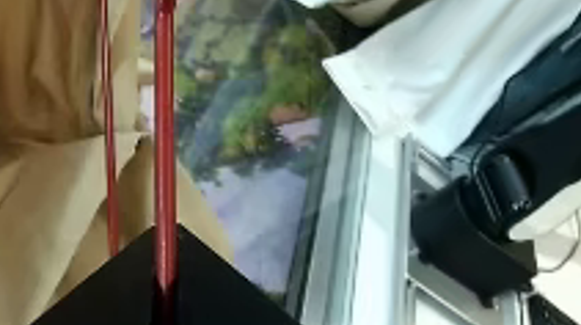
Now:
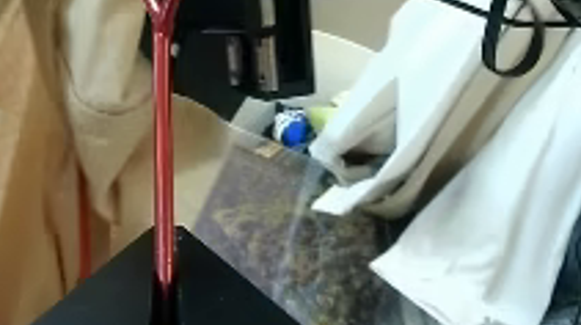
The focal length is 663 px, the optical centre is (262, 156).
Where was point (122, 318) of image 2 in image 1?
on the gripper
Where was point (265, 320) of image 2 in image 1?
on the gripper
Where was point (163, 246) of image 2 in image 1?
on the gripper
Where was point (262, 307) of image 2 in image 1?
on the gripper
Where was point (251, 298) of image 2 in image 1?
on the gripper
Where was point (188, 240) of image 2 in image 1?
on the gripper
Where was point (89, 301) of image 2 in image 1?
on the gripper
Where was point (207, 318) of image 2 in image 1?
on the gripper
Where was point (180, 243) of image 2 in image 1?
on the gripper
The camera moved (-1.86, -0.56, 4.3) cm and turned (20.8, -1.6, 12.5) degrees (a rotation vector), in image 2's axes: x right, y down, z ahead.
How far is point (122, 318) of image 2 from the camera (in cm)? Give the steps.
Match in image 1: it moves with the camera, so can't triangulate
Depth by eye ≈ 11.3 cm
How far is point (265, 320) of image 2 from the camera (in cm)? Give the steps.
Match in image 1: it moves with the camera, so can't triangulate
Depth by eye ≈ 11.1 cm
